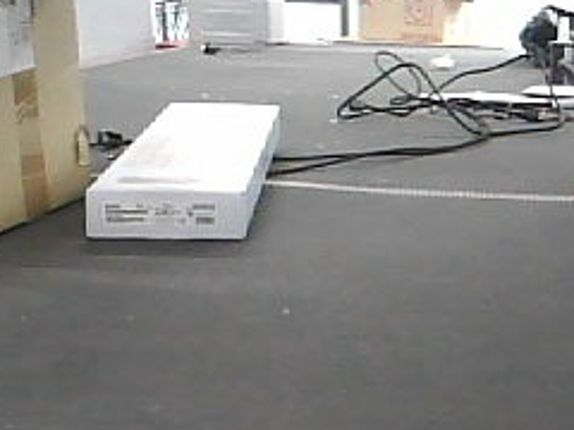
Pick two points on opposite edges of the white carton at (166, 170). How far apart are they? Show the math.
True span ≈ 14.9 cm
Opposite edges: (106, 170), (266, 170)
Apparent span = 266 − 106 = 160 px
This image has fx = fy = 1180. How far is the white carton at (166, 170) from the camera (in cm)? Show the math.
Distance = focal length × true span ÷ apparent span = 1180 × 14.9 ÷ 160 = 109.9 cm
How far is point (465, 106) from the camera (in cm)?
199.9
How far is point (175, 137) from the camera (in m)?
1.285
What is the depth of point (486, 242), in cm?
108.6
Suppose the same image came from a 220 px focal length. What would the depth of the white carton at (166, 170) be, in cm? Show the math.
Distance = focal length × true span ÷ apparent span = 220 × 14.9 ÷ 160 = 20.5 cm
